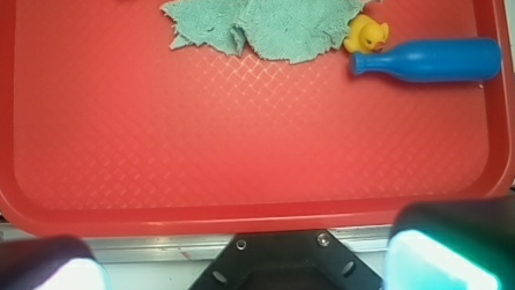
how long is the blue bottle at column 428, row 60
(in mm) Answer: Around 118 mm, longest side.
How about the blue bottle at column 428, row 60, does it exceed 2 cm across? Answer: yes
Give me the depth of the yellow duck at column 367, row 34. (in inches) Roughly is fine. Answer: About 11 in from the camera.
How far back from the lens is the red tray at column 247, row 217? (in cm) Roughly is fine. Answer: The camera is 28 cm from the red tray at column 247, row 217.
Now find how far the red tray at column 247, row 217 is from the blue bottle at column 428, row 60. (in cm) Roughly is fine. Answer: Estimated: 18 cm.
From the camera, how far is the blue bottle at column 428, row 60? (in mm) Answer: Close to 282 mm.
